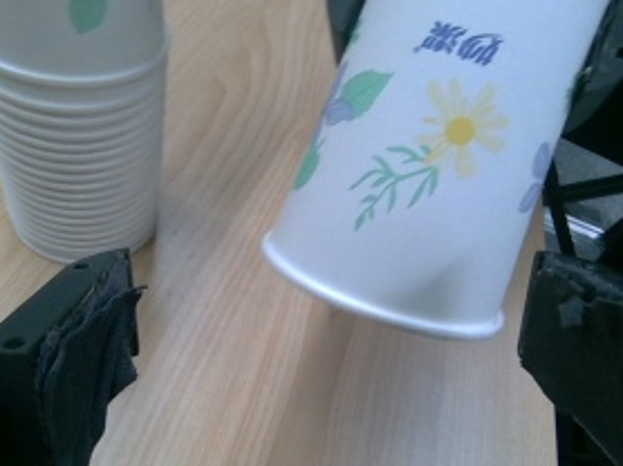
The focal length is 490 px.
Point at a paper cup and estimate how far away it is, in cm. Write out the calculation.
Pixel: (397, 236)
Edge pixels: (327, 106), (542, 176)
Apparent size = sqrt((542 - 327)**2 + (176 - 106)**2) = 226 px
True size ~ 5.1 cm
Depth = focal length * true size / apparent size = 490 * 5.1 / 226 = 11.1 cm
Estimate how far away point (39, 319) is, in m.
0.069
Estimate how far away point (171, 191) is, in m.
0.279
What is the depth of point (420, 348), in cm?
25.8
